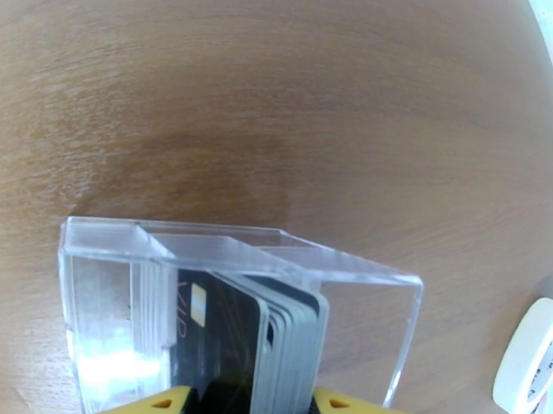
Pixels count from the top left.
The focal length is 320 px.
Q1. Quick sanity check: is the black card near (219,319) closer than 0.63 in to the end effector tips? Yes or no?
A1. no

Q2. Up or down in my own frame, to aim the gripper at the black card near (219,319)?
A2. up

